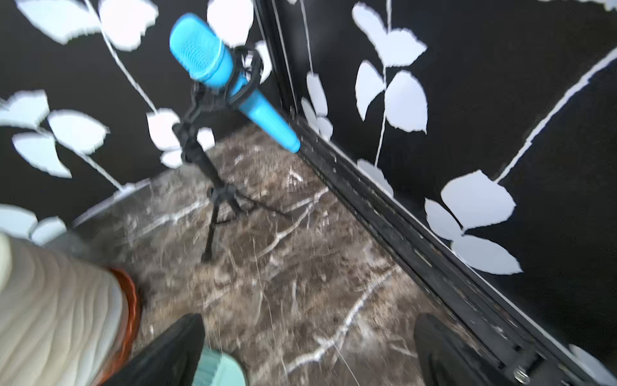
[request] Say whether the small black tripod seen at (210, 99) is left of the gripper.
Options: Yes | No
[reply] Yes
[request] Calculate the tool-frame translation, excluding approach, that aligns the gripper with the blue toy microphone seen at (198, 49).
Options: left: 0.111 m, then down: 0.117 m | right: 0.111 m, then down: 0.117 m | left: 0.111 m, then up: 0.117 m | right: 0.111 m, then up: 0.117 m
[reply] left: 0.111 m, then up: 0.117 m
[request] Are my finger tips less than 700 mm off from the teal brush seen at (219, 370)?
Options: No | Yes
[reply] Yes
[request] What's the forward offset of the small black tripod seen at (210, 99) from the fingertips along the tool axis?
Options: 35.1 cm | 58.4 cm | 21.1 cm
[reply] 21.1 cm
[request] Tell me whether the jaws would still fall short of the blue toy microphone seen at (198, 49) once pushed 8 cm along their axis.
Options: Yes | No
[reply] Yes
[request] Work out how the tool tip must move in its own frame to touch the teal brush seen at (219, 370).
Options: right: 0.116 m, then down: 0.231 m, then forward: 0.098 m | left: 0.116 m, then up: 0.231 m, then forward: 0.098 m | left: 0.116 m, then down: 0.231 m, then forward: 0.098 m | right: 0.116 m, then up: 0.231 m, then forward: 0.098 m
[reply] left: 0.116 m, then down: 0.231 m, then forward: 0.098 m
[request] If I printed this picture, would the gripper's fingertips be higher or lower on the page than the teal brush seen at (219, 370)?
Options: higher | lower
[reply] higher
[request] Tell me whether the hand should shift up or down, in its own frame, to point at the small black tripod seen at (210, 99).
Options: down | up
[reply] up
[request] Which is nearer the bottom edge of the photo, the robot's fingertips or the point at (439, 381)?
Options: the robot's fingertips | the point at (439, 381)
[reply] the point at (439, 381)
